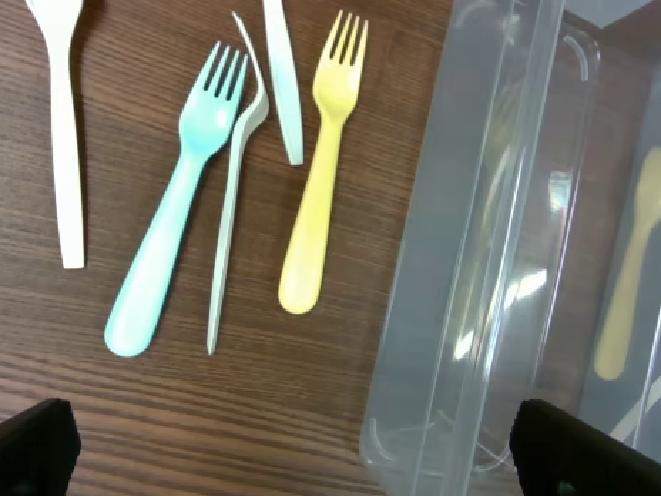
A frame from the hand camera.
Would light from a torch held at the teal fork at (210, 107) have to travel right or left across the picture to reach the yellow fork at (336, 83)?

right

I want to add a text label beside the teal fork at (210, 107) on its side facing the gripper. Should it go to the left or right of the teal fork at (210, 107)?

right

